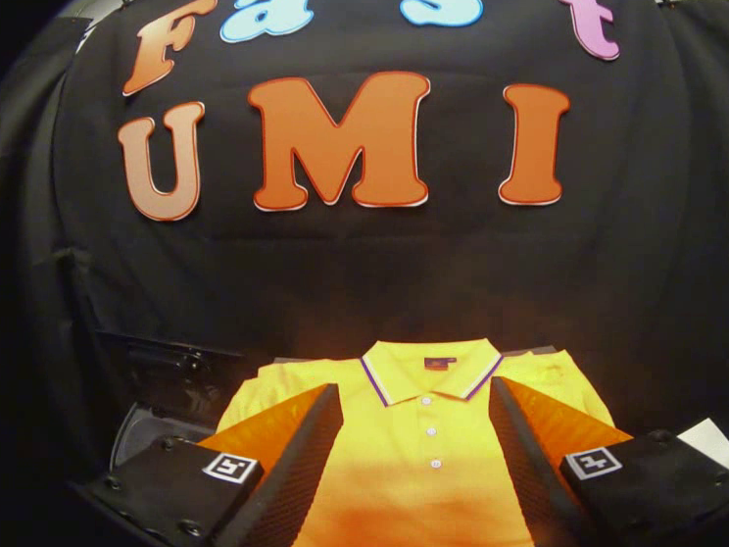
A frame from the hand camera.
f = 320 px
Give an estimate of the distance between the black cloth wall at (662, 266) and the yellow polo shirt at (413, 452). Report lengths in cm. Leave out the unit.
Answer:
92.1
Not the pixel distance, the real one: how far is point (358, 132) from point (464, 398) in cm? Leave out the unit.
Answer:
54.8
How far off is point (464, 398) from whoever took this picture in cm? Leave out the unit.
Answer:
29.5
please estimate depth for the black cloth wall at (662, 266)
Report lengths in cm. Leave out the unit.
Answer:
63.1
